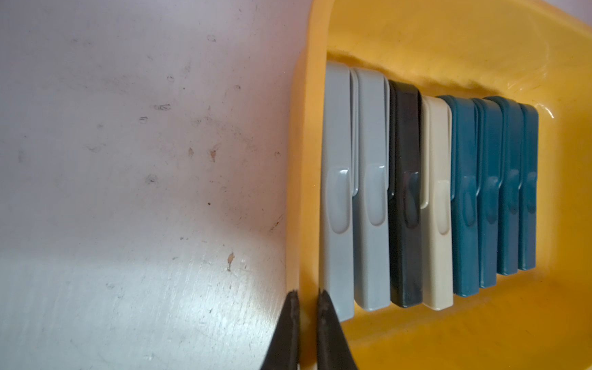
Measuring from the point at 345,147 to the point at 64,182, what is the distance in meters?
0.145

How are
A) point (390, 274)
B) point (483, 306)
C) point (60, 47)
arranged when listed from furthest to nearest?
point (483, 306) → point (390, 274) → point (60, 47)

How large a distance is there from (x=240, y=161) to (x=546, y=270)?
0.355 metres

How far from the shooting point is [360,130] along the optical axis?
13.8 cm

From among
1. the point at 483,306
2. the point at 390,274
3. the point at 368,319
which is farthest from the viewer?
the point at 483,306

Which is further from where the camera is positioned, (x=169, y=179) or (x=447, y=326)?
(x=447, y=326)

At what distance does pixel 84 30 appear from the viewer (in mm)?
113

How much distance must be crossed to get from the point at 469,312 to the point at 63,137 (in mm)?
324

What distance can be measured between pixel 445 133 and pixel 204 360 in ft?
0.710

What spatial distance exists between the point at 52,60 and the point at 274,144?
0.113 m

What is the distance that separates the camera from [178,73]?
12.8 centimetres

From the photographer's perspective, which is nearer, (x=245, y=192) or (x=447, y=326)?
(x=245, y=192)

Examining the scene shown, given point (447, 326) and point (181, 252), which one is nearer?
point (181, 252)

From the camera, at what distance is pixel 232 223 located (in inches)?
5.68

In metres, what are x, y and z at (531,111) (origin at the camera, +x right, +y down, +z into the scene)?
(0.215, -0.063, 0.198)

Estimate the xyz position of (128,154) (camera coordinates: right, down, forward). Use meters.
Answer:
(-0.088, -0.015, 0.123)

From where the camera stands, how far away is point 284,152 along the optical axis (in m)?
0.152

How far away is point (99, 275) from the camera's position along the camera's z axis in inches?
4.86

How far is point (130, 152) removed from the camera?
124mm

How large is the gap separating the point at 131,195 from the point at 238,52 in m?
0.097

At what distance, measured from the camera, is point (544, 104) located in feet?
0.773

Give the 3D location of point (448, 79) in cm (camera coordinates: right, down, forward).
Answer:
(13.4, -8.7, 19.3)

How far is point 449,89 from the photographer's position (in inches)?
7.83
